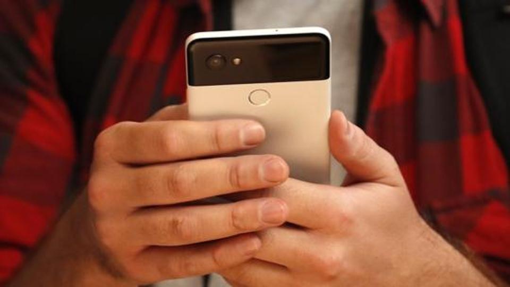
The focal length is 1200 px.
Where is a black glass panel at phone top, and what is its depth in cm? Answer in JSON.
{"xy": [258, 59], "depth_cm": 64.7}
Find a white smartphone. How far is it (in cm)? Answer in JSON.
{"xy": [268, 90], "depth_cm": 65.1}
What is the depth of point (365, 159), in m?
0.672
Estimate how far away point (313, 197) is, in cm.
65.5
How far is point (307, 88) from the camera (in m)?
0.653
